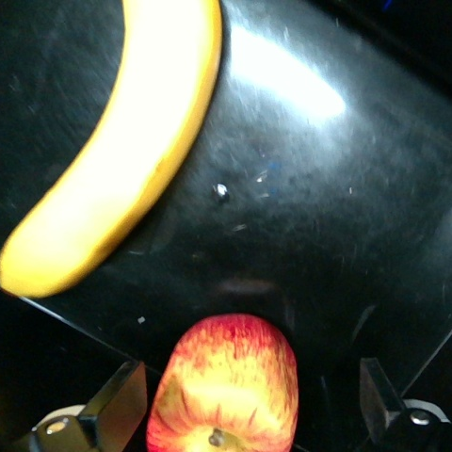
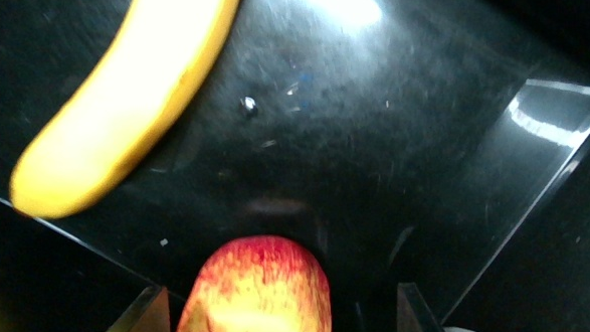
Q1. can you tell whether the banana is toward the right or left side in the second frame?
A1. Left.

